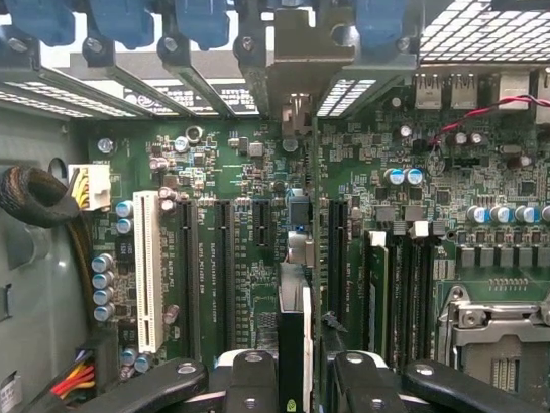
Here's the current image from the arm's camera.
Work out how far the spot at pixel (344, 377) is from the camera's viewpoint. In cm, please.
9.6 centimetres.
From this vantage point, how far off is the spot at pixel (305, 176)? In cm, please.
Its depth is about 21.5 centimetres.
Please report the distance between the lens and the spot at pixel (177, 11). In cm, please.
The depth is 9.1 centimetres.
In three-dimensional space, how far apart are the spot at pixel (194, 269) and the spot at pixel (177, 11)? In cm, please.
My estimate is 15.2 centimetres.
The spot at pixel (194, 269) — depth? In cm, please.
Around 21.9 centimetres.
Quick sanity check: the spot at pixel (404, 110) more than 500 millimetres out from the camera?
no
